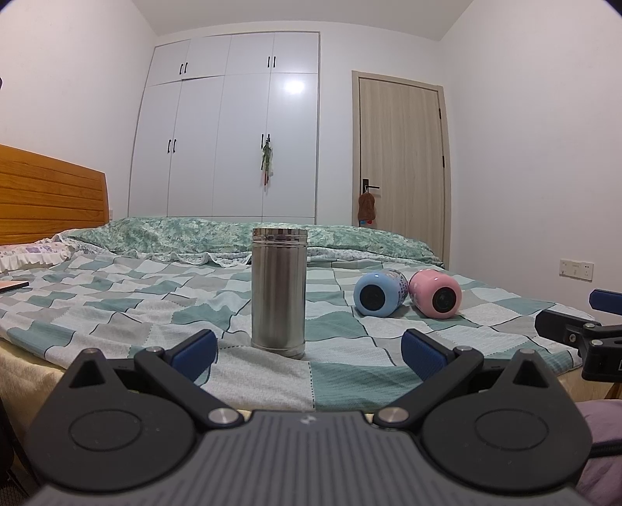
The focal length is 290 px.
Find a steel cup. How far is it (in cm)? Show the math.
Position in the image: (277, 292)
Endpoints: (251, 292), (305, 293)
Apparent size = √((305 − 251)² + (293 − 292)²) = 54 px
True size ≈ 5.9 cm
Distance from the camera = focal length × true size / apparent size = 290 × 5.9 / 54 = 31.7 cm
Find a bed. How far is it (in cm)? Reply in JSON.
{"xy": [117, 304], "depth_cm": 43.7}
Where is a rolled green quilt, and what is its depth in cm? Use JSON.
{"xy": [233, 234], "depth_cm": 126.7}
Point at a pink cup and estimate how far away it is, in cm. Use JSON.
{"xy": [437, 294], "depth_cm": 46.5}
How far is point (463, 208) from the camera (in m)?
2.260
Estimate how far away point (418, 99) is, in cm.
232.1
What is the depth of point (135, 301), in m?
0.462
